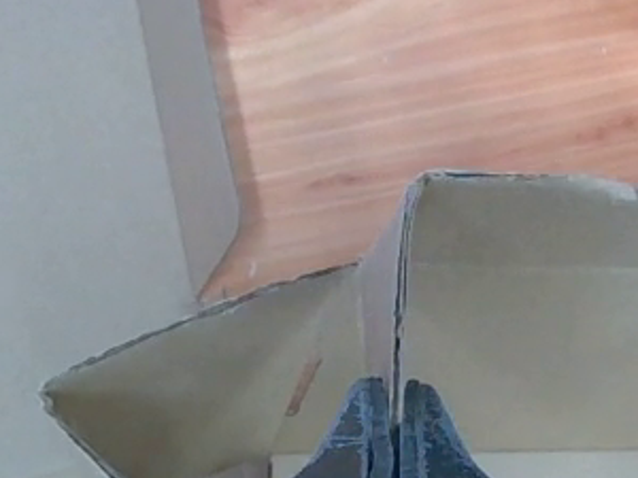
From the camera, how far is pixel 613,141? Answer: 450 millimetres
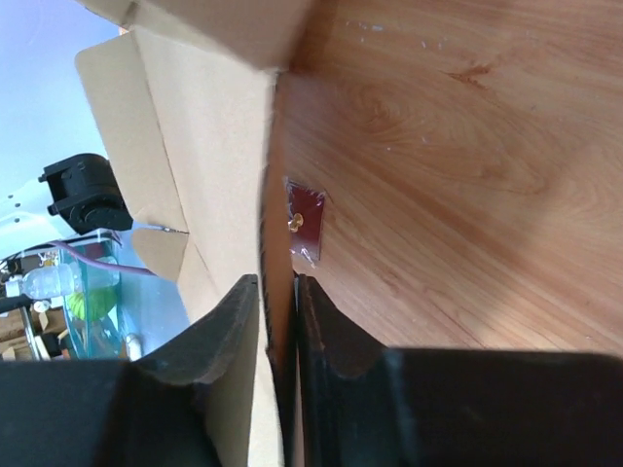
From the camera, how far is pixel 616,296? Answer: 199 millimetres
